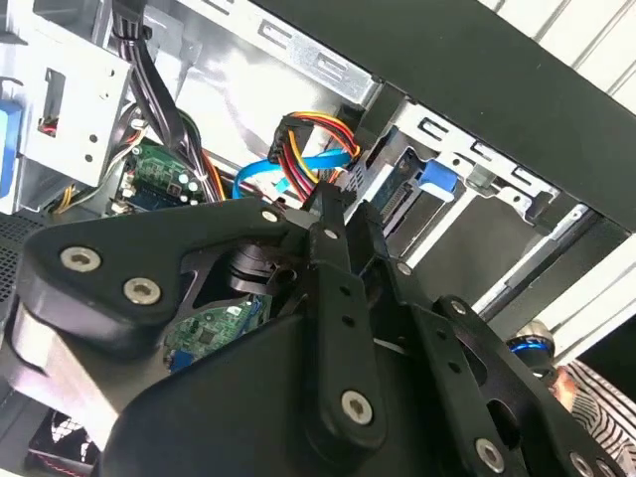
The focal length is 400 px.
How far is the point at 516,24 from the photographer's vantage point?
286 mm

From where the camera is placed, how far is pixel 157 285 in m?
0.07

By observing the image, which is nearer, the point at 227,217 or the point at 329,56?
the point at 227,217

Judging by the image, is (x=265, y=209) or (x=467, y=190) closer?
(x=265, y=209)

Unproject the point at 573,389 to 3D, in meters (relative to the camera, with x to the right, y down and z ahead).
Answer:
(0.290, 0.171, 0.438)

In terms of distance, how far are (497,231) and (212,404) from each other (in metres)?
0.21

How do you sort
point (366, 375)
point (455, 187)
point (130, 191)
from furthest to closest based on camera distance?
1. point (130, 191)
2. point (455, 187)
3. point (366, 375)

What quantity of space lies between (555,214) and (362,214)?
94mm

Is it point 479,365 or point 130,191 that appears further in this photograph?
point 130,191

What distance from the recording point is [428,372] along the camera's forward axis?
0.08 m

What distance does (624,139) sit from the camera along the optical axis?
0.15 metres

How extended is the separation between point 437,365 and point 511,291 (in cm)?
13.7

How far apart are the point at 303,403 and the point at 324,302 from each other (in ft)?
0.07

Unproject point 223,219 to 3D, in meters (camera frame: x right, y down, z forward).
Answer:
(-0.023, -0.004, 0.100)

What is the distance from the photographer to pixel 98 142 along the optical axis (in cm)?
16.7

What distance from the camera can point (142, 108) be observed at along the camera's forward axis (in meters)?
0.21

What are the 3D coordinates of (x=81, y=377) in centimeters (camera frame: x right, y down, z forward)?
(-3.8, 2.3, 6.3)

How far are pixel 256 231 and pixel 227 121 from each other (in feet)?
0.82

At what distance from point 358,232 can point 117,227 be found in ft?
0.28

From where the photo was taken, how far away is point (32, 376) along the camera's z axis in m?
0.07

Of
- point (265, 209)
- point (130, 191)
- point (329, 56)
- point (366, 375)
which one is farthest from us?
point (130, 191)

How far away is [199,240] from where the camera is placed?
88 millimetres

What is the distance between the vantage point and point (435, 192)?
0.18m
